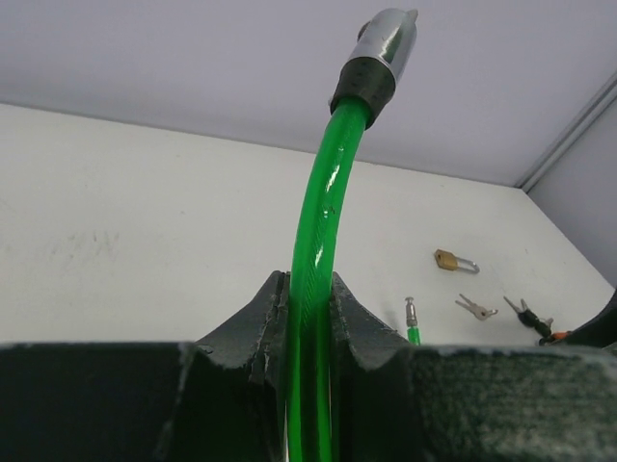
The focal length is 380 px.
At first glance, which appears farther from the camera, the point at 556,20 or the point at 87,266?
the point at 556,20

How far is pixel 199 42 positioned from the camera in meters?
0.513

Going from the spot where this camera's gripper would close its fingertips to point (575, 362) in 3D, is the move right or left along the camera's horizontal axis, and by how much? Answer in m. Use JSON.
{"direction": "right", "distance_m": 0.023}

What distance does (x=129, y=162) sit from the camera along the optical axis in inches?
19.03

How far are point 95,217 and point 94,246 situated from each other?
4.3 centimetres

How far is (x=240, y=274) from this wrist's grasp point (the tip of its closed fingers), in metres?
0.278

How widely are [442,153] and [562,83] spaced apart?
0.252 metres

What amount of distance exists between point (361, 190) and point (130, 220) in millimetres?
355

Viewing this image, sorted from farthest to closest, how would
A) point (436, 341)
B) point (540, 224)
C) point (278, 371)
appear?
point (540, 224)
point (436, 341)
point (278, 371)

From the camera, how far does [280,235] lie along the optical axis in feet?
1.578

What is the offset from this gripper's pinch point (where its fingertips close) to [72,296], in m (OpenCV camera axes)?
(-0.211, 0.037, 0.185)

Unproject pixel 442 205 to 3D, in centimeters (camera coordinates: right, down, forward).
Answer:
(24.0, -5.3, 68.0)

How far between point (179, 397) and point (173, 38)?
57.0 centimetres

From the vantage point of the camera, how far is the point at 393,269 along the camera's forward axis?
0.510 m

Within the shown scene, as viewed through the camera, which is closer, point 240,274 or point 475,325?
point 240,274

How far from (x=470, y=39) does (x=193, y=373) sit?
0.711m

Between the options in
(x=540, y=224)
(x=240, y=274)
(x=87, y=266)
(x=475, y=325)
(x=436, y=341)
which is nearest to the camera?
(x=87, y=266)

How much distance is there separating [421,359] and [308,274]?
0.079 meters

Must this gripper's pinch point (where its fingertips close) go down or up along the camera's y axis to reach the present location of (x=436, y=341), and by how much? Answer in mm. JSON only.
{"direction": "down", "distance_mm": 107}

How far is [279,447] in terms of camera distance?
84 mm

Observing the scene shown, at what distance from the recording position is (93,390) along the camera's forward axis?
0.103 feet

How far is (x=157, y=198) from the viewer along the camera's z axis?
0.454 m

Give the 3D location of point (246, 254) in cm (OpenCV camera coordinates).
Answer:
(-7.3, 2.3, 43.9)

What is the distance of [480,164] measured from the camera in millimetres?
813

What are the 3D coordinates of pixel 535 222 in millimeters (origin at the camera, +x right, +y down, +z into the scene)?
(460, -24, 761)

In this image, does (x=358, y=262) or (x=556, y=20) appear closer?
(x=358, y=262)

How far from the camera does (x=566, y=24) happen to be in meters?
0.625
